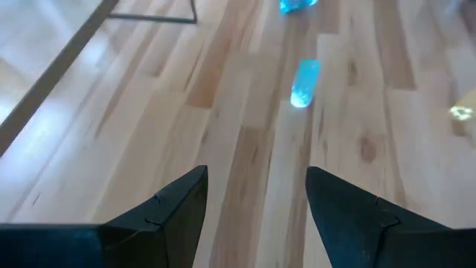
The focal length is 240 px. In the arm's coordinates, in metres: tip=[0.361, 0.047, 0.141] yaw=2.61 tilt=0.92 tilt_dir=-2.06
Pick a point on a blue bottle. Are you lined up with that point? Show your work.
Blue bottle: pixel (306, 77)
Where the gripper would land if lowered straight down: (260, 237)
Error right in the picture ≈ 0.059 m
Error up in the picture ≈ 0.158 m
Picture right, in the arm's axes = (cos(yaw), sin(yaw)) = (cos(2.61), sin(2.61)) = (-0.862, 0.507)
Picture up, in the arm's axes = (-sin(yaw), cos(yaw)) = (-0.507, -0.862)
Move = error right · picture right + error up · picture up = 0.059 · (-0.862, 0.507) + 0.158 · (-0.507, -0.862) = (-0.131, -0.106) m
New position = tip + move = (0.361, 0.047) + (-0.131, -0.106) = (0.230, -0.059) m
Length of the move = √((-0.131)² + (-0.106)²) = 0.169 m
Lined up (within 0.02 m)? 0.169 ≥ 0.02, so no
